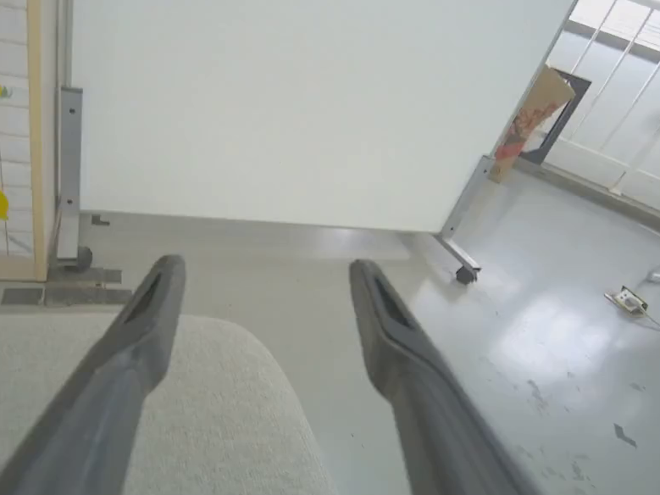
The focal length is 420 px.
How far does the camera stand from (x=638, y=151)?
7.528 ft

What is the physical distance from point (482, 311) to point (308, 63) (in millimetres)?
786

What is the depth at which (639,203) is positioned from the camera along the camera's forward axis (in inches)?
91.56

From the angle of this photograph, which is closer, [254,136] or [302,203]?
[254,136]

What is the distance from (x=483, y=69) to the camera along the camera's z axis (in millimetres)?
1130

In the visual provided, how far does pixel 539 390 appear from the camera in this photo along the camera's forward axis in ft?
3.37

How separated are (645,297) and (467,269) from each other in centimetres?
69.5

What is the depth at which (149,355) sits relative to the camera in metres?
0.08

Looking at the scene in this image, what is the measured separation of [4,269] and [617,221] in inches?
93.92

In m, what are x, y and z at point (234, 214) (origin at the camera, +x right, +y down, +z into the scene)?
(-0.252, -0.089, 1.094)

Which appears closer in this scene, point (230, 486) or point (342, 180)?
point (230, 486)

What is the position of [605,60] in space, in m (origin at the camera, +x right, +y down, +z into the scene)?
(1.358, -0.934, 2.279)

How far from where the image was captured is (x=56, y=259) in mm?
801

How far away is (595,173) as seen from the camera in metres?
2.44

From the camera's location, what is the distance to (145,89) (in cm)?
81.3

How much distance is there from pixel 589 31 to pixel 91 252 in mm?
2546

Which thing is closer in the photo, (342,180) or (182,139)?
(182,139)

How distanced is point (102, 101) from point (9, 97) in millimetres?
237

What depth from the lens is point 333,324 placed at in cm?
96.3

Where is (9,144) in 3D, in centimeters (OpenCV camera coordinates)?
(-52.6, -17.0, 60.4)

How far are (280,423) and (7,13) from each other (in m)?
0.66

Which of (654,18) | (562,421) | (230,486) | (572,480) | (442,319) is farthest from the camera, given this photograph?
(654,18)

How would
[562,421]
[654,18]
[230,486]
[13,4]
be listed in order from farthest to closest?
[654,18], [562,421], [13,4], [230,486]
